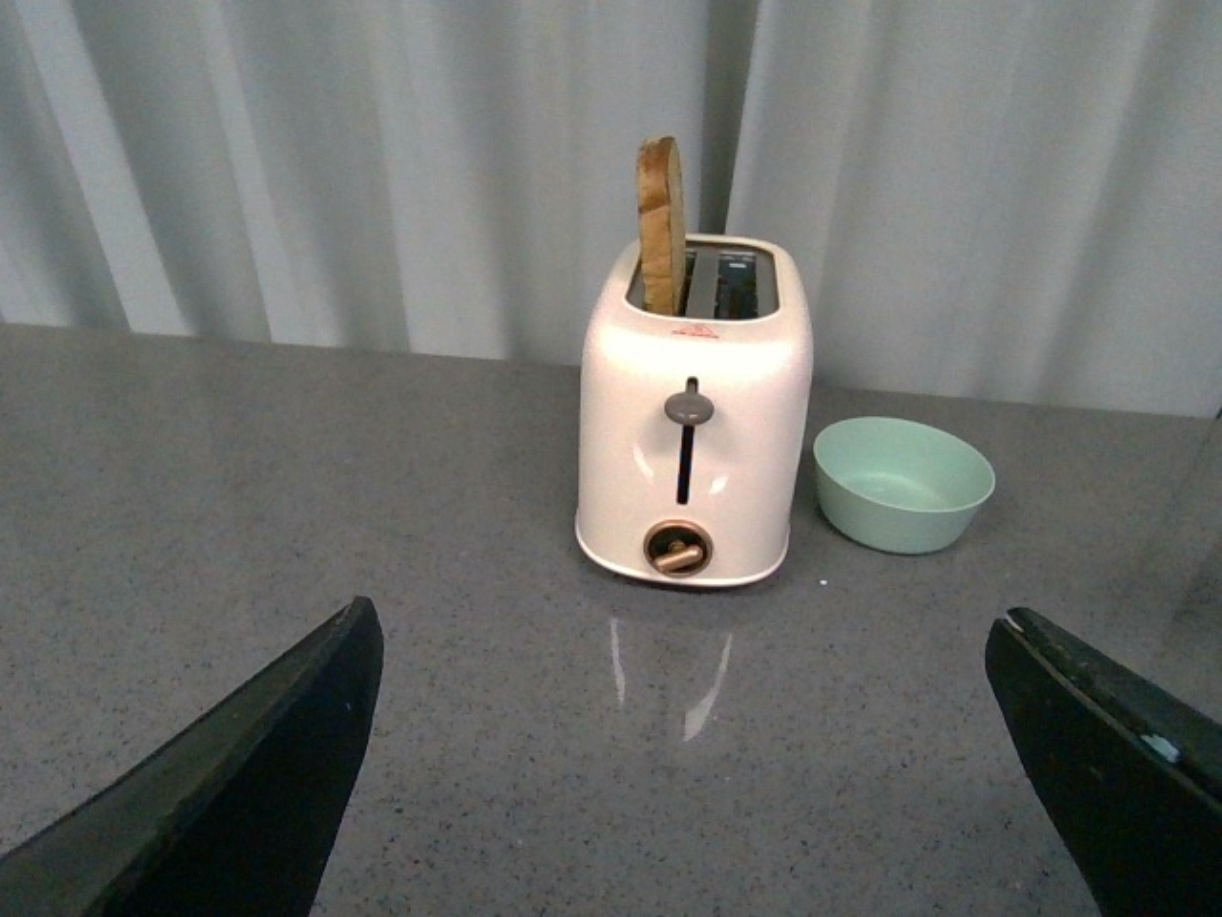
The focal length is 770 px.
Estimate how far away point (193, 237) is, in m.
0.74
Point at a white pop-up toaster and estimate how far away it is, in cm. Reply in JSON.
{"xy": [694, 396], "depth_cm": 36.6}
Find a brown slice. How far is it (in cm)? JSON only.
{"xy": [659, 180], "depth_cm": 41.2}
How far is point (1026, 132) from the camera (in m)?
0.59
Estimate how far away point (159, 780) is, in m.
0.07
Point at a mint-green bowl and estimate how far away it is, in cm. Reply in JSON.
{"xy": [902, 486], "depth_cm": 56.7}
